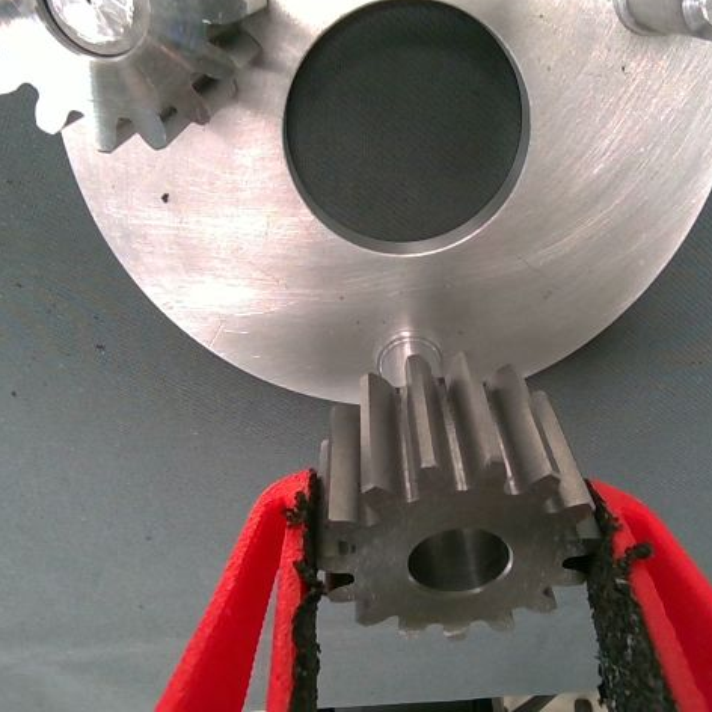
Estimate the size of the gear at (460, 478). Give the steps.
Actual size ≈ 4.5 cm
Opposite edges: (460, 356), (460, 635)
Apparent size = 635 - 356 = 279 px
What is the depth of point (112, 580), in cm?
19.6
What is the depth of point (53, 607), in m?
0.202
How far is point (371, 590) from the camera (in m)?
0.088
